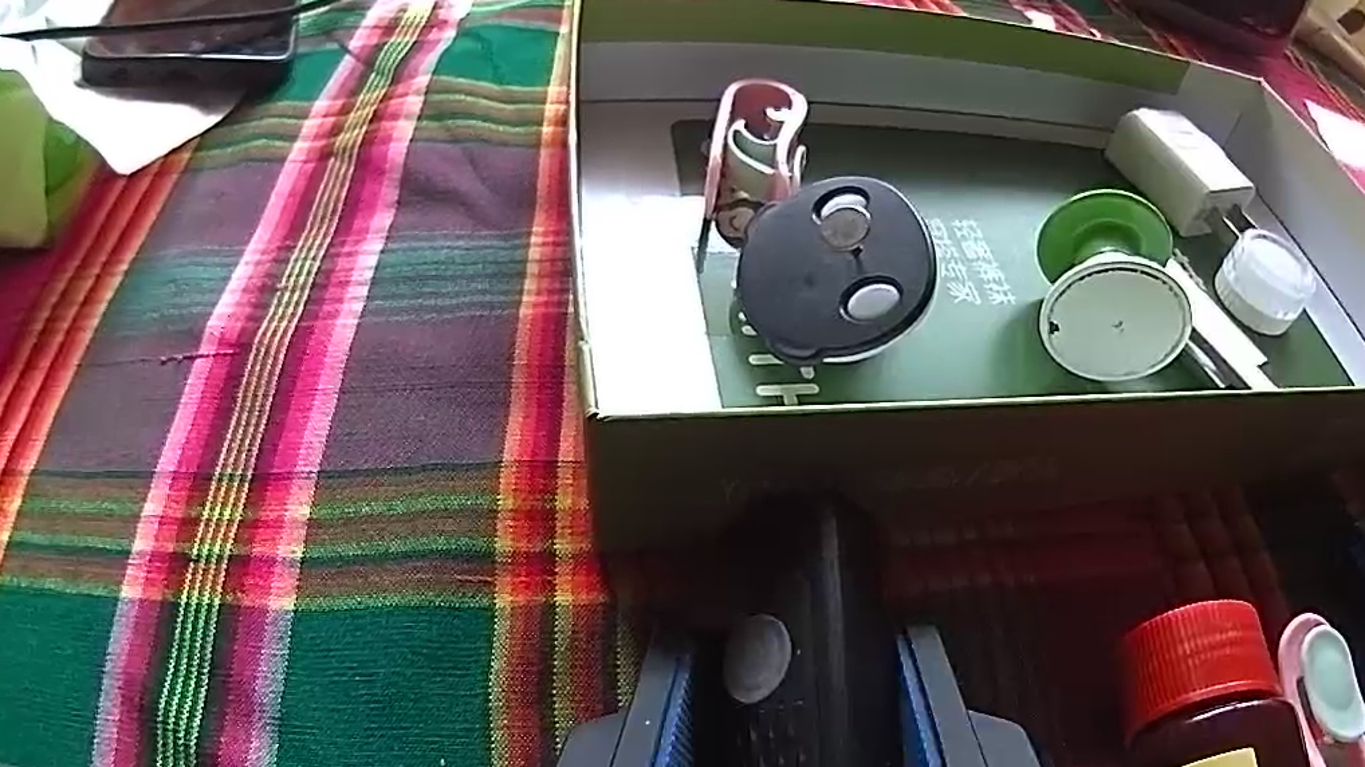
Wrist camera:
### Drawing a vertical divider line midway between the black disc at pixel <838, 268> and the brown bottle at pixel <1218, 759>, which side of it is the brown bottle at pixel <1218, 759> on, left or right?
right

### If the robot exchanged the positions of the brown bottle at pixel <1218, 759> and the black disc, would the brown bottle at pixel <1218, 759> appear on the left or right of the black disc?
left

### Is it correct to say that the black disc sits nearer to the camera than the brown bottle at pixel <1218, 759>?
no

